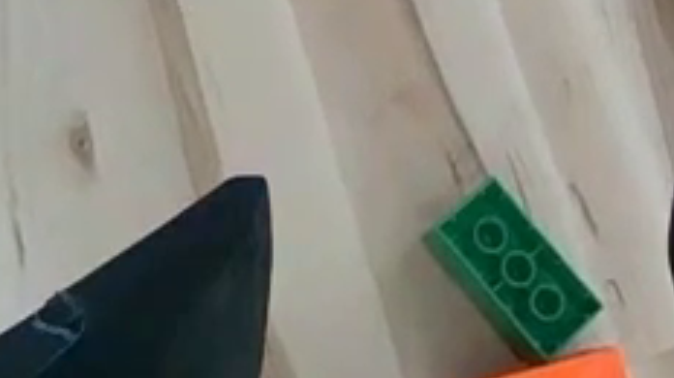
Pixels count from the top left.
width check, the green block seen at column 498, row 254 vs 2 inches: is it wider
No
depth from camera for the green block seen at column 498, row 254
Roughly is fine.
14 inches
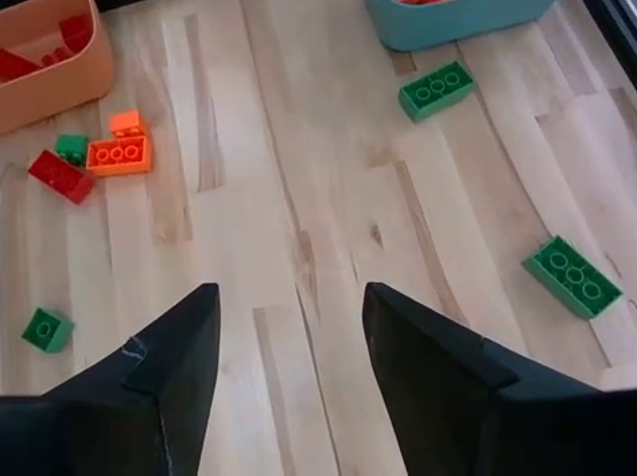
depth from camera for the orange block seen at column 117, row 157
Roughly is fine.
18 inches
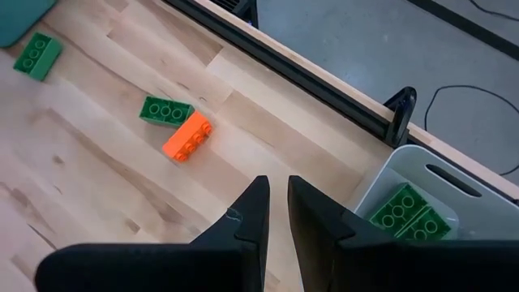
depth from camera for the green block seen at column 42, row 51
Roughly is fine.
15 inches
